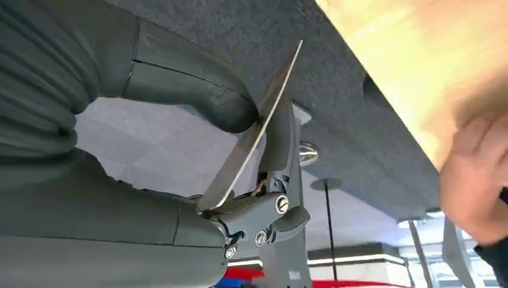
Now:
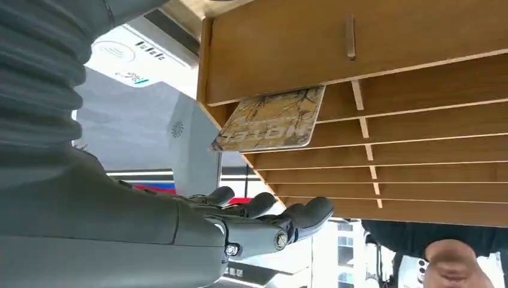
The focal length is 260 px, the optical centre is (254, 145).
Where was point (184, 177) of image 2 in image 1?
[271, 249]
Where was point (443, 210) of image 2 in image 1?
out of view
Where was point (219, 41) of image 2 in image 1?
out of view
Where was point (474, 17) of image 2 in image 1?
out of view
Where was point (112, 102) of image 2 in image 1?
[187, 186]
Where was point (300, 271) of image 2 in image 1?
out of view
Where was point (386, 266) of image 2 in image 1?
out of view
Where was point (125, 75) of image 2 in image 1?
out of view
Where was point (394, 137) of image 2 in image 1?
out of view
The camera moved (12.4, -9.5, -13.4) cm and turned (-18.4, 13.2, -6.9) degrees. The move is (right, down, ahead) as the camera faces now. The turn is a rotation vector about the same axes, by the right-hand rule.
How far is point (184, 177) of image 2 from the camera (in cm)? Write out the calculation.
Same point in image 1: (271, 249)
Lens distortion: small
Corrected for the turn = (271, 249) rotated by (18.4, -13.2, 6.9) degrees = (204, 159)
Shift in x = 204 - 184 = 20 px
Pixels from centre = 204 - 254 = -50 px
Depth = (focal length · move right - pixels from centre · move ahead) / shift = (260 · 12.4 - (-50) · (-13.4)) / 20 = (3224 - 670) / 20 = 2554 / 20 = 127.7 cm
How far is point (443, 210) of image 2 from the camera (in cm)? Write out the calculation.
Same point in image 1: out of view, so can't triangulate
Depth by eye ≈ 21.0 cm
